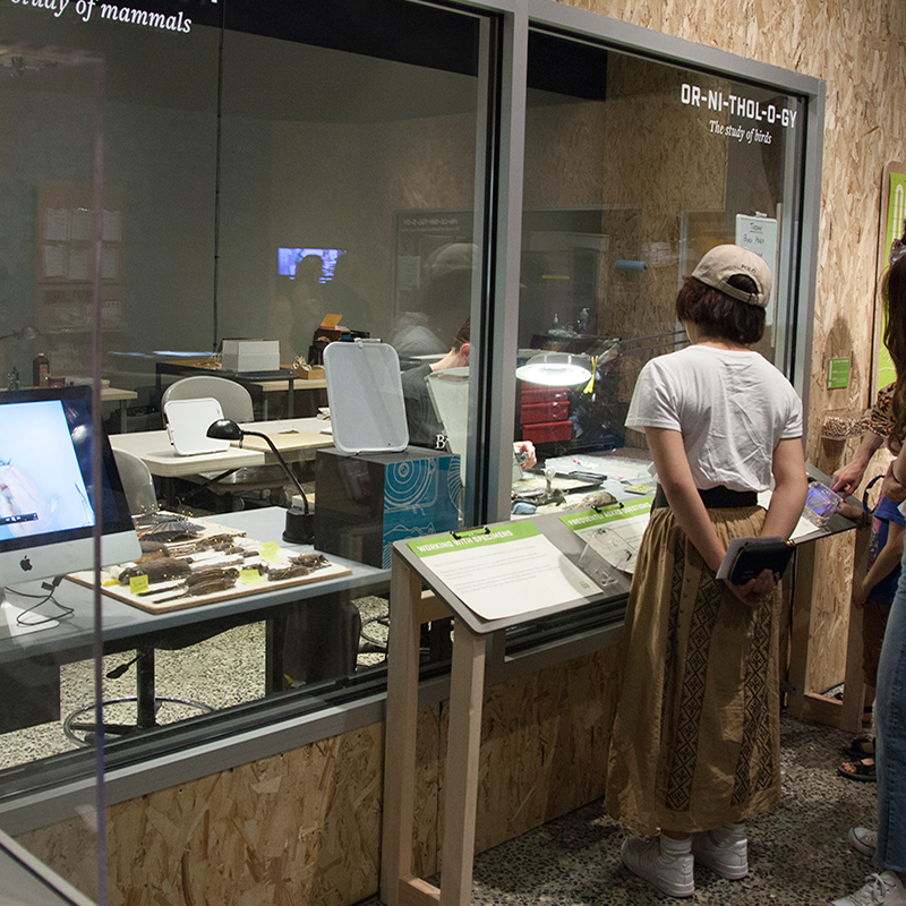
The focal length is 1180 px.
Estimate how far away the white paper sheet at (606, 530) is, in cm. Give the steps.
Edges: (560, 518), (649, 518)
Real size ≈ 23.3 cm
Apparent size = 649 - 560 = 89 px
Distance = focal length × real size / apparent size = 1180 × 23.3 / 89 = 308.9 cm
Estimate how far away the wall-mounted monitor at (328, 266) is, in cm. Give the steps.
Edges: (277, 250), (345, 253)
Real size ≈ 18.5 cm
Apparent size = √((345 - 277)² + (253 - 250)²) = 68 px
Distance = focal length × real size / apparent size = 1180 × 18.5 / 68 = 321.0 cm
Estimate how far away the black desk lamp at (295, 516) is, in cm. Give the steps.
Edges: (219, 418), (312, 541)
Real size ≈ 39.6 cm
Apparent size = √((312 - 219)² + (541 - 418)²) = 154 px
Distance = focal length × real size / apparent size = 1180 × 39.6 / 154 = 303.4 cm
